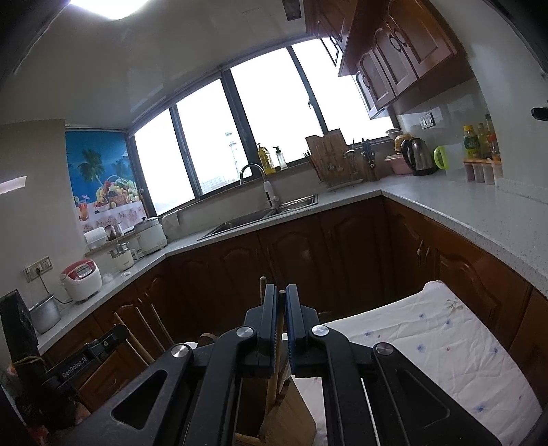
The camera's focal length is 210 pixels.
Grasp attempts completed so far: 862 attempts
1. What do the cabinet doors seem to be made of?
Dark brown wood
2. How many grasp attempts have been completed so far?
862 grasp attempts have been completed so far.
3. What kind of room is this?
It is a kitchen with a long counter running under slanted windows.
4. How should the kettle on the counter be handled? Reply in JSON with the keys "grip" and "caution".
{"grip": "hold it by the handle and keep it upright", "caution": "it may be hot or hold water, so move it slowly"}
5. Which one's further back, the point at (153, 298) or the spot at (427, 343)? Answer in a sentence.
Comparing the spot at (427, 343) and the point at (153, 298), the more distant object is the point at (153, 298).
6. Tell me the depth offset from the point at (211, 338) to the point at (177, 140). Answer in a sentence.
Seen from the camera, the point at (177, 140) lies further off than the point at (211, 338) by about 139.6 centimetres.
